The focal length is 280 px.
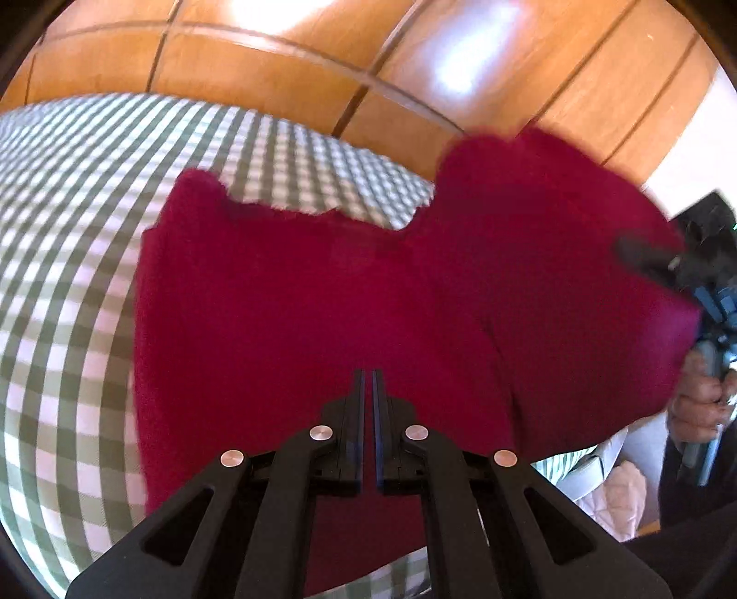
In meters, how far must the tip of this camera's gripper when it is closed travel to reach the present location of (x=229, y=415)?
0.07

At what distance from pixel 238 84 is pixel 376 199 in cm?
35.4

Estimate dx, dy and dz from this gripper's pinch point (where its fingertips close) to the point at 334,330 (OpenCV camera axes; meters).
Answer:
(-0.022, -0.021, 0.056)

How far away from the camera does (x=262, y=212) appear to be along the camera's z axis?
0.22 metres

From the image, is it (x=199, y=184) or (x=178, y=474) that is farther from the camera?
(x=199, y=184)

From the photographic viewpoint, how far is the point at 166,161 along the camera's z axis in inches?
8.12

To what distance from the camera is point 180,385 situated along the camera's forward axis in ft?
0.38

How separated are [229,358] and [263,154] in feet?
0.92

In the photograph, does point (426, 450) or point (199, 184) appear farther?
point (199, 184)

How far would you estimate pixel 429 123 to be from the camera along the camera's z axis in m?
0.52

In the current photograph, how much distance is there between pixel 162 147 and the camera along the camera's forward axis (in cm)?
21.5

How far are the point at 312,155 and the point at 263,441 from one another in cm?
37.5

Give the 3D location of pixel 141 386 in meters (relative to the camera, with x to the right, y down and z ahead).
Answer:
(-0.109, 0.037, 0.101)

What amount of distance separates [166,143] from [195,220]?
7.02 inches

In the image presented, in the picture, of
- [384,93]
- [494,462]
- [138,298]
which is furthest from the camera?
[384,93]

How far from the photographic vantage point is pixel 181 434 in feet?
0.34

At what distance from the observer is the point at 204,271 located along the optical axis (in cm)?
15.7

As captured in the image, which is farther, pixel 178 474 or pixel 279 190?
pixel 279 190

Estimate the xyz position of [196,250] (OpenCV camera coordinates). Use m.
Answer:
(-0.113, -0.038, 0.159)

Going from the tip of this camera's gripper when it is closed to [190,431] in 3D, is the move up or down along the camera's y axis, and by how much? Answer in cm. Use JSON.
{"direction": "down", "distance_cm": 2.3}

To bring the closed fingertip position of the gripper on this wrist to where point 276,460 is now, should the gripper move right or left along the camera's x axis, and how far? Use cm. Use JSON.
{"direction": "left", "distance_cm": 2.4}

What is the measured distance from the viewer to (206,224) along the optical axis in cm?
17.3

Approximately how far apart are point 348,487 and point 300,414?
0.09 meters

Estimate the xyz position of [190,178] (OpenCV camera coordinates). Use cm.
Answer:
(-14.0, -10.2, 17.3)

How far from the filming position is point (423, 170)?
2.046ft

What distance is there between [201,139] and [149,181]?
4.74 inches

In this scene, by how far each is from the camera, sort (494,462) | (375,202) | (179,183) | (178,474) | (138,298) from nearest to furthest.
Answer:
(494,462) → (178,474) → (138,298) → (179,183) → (375,202)
